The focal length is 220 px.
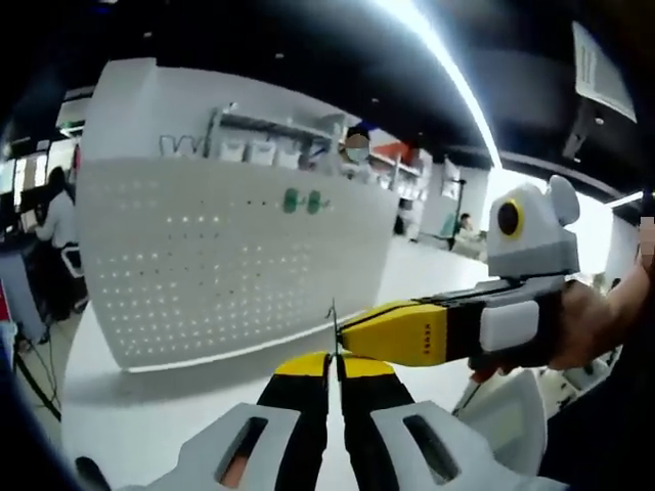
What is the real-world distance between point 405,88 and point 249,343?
344.2 cm

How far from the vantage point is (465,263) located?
150.0 cm

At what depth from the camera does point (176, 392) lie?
24.6 centimetres

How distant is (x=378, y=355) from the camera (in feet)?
0.282

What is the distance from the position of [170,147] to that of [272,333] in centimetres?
264.8

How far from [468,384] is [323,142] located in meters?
3.225

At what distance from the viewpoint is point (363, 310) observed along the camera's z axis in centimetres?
64.8

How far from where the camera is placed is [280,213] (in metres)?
0.369

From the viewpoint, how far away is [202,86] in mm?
1767

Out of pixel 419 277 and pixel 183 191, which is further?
pixel 419 277

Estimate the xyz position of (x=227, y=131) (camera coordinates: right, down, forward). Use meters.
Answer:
(-1.269, -1.462, 2.184)

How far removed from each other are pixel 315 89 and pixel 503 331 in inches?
139.24

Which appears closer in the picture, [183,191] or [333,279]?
[183,191]

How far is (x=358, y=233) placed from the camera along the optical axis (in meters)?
0.520

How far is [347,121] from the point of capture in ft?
9.072

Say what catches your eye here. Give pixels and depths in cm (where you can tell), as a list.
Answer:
- white perforated mounting plate [219,271]: 32.4 cm
- white table [143,419]

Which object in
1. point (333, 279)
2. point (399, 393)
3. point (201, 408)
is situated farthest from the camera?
point (333, 279)

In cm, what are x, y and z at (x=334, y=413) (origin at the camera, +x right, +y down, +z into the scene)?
(0.6, 27.8, 29.3)
